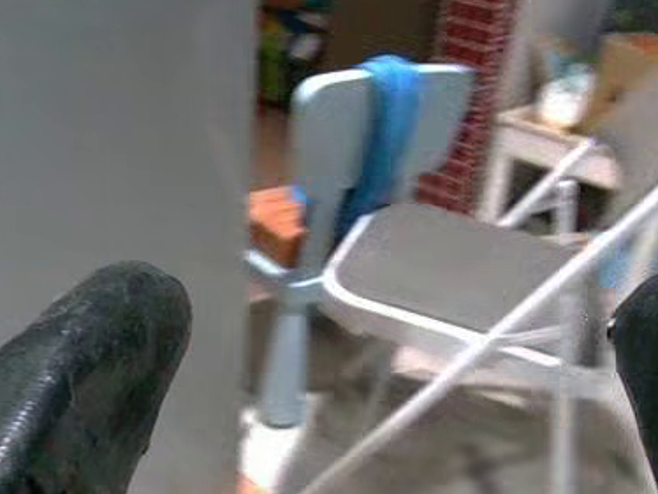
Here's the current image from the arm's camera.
- depth of the spot at (73, 480): 6.7cm
- depth of the spot at (400, 69): 107.1cm
- depth of the spot at (456, 310): 91.1cm
- depth of the spot at (386, 215): 114.7cm
- depth of the spot at (484, 343): 84.8cm
